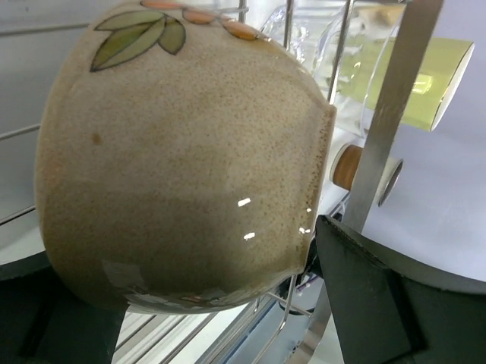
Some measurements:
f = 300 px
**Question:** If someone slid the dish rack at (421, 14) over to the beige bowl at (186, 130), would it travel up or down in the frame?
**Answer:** down

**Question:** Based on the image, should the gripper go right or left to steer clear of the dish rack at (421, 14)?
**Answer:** left

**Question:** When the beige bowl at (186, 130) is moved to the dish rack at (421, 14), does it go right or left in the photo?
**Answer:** right

